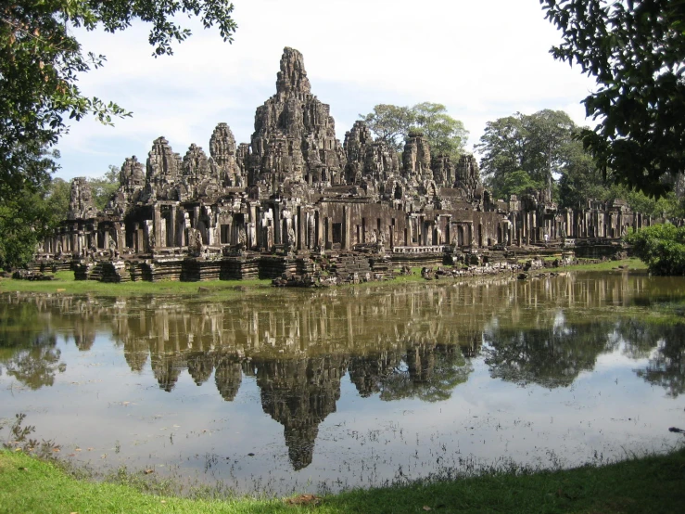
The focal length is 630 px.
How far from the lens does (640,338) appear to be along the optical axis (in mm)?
14008

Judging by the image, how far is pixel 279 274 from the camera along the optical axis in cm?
2716

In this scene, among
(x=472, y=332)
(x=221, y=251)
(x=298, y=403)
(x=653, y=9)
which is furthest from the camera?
(x=221, y=251)

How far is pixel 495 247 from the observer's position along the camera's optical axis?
41688 millimetres

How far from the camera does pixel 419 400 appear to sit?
9641mm

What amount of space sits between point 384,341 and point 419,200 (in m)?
31.5

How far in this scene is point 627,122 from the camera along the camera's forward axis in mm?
6809

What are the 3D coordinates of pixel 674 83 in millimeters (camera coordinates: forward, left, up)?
(6398, -3373, 1757)

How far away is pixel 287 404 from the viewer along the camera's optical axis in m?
9.40

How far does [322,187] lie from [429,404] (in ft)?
134

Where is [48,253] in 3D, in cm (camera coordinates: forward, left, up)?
(3656, 1706, 19)

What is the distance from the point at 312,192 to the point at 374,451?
35.2 metres

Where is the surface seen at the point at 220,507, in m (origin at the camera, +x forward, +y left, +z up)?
(5.45, 1.06, -2.17)

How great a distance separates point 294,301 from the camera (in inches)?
842

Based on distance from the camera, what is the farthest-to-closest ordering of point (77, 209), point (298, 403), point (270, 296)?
point (77, 209) → point (270, 296) → point (298, 403)

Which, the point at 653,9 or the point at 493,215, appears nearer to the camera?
the point at 653,9

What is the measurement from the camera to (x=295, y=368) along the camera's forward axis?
38.0 ft

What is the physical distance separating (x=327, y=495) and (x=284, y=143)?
3683cm

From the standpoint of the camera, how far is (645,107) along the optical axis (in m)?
6.65

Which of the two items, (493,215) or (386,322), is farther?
(493,215)

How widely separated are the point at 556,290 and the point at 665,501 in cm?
2055

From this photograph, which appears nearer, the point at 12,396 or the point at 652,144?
the point at 652,144

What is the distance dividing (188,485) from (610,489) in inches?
160
